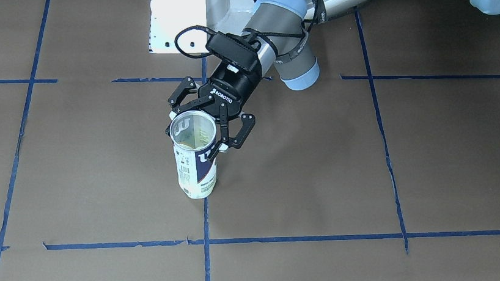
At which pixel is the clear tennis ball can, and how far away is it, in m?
(193, 132), 0.764 m
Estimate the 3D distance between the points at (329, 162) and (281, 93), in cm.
20.4
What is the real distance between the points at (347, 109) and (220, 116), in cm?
40.0
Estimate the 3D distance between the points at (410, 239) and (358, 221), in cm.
10.9
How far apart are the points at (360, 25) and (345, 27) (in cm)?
4.1
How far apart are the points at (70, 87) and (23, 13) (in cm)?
27.3
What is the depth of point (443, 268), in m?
0.837
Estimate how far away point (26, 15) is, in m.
1.055
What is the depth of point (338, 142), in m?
0.942
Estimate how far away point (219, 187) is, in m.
0.880
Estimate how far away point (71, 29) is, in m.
1.036
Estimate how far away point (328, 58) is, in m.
1.041
